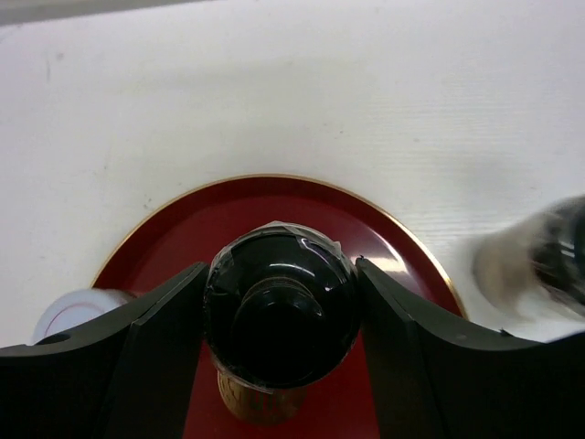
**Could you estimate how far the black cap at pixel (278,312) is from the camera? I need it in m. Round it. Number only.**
0.11

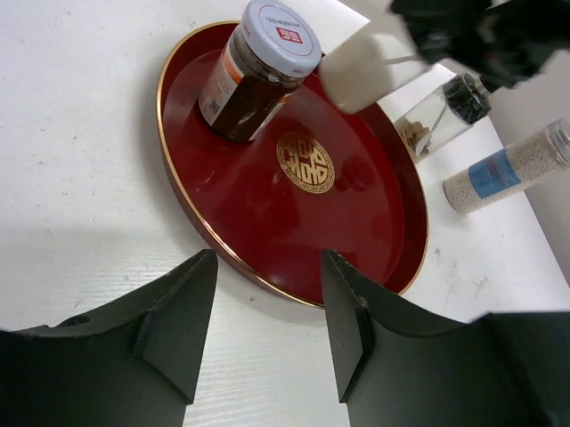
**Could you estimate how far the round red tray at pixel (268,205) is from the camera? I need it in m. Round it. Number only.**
0.29

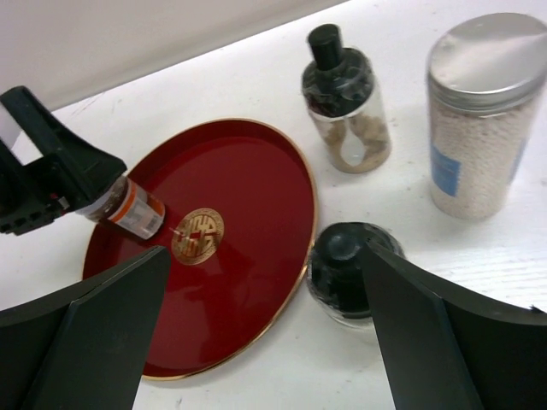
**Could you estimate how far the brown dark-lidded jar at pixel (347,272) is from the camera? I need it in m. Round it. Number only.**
0.17

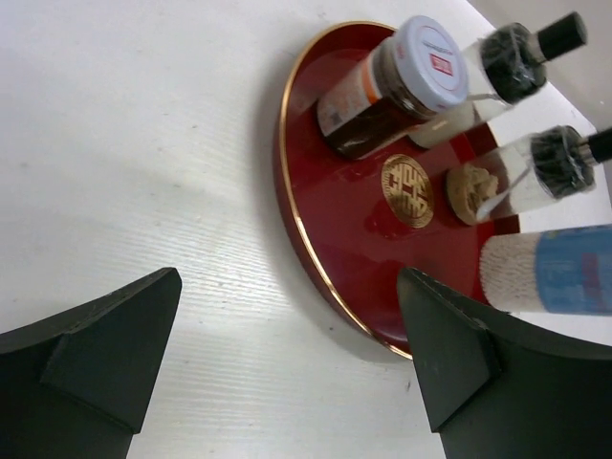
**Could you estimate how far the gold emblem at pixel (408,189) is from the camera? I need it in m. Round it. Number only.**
0.34

